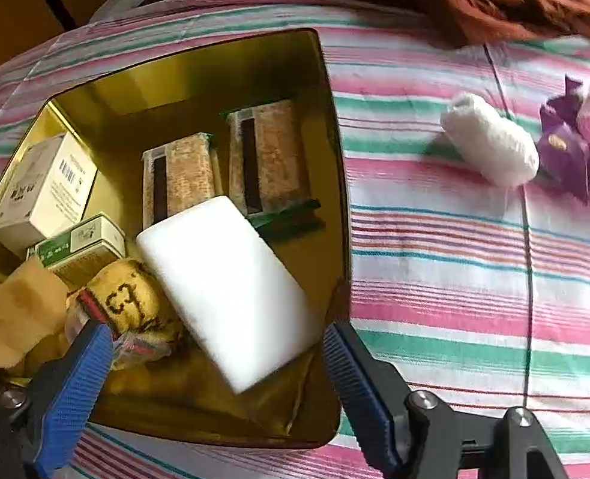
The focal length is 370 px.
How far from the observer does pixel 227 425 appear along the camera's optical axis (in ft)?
0.58

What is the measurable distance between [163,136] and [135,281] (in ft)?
0.58

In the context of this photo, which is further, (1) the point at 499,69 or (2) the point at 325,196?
(1) the point at 499,69

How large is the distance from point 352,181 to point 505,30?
0.24 metres

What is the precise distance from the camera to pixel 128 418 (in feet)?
0.59

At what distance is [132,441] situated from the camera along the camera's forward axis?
174 millimetres

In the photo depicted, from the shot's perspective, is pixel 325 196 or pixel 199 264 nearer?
pixel 199 264

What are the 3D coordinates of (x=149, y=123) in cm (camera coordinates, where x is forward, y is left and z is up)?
(31.5, 13.4, 11.0)

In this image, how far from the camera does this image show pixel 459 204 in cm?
22.2

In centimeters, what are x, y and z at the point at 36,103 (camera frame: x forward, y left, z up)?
(40.7, 36.3, 19.8)

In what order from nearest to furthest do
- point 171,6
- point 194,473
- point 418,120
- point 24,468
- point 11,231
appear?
point 24,468
point 194,473
point 11,231
point 418,120
point 171,6

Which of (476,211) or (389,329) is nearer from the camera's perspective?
(389,329)

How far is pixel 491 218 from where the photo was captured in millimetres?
213

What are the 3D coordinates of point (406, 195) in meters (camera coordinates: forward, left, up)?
(0.231, -0.073, 0.028)

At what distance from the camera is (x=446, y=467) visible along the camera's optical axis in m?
0.06

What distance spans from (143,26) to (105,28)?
10.4 cm

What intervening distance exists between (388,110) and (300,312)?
18.0 cm

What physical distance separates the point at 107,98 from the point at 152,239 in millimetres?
216

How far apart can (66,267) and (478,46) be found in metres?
0.41

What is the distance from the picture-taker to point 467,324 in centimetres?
18.5

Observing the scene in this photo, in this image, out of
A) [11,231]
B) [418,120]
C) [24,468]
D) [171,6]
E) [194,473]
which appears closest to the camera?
[24,468]

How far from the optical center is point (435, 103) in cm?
26.8

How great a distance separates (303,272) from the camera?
0.720 ft
